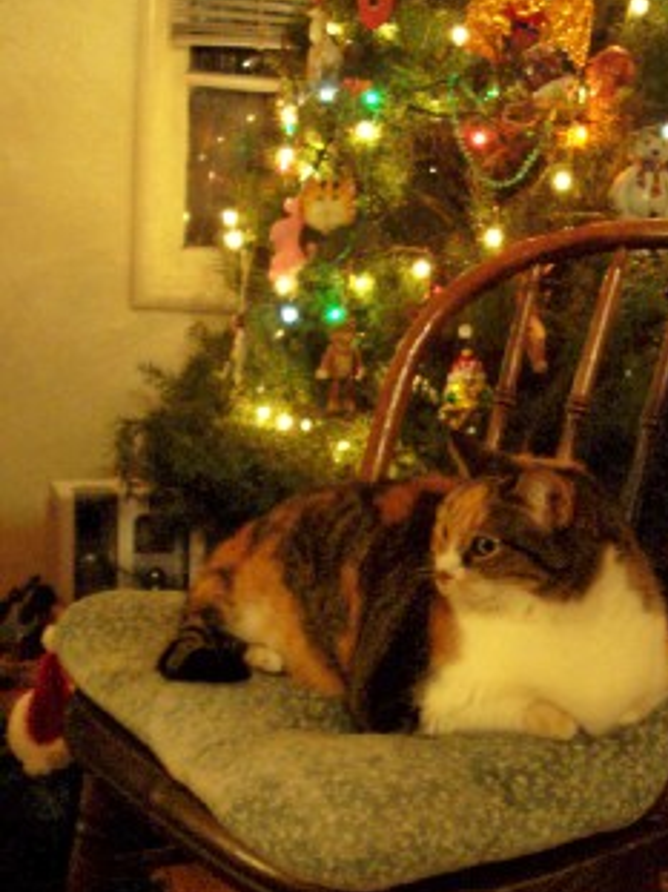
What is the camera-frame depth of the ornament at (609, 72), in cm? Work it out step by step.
Edge pixels: (609, 45), (609, 99)
Physical size across the view ≈ 7.4 cm
Size in pixels = 99 - 45 = 54 px
Focal length ≈ 1220 px
Depth = focal length * physical size / size in pixels = 1220 * 7.4 / 54 = 167.2 cm
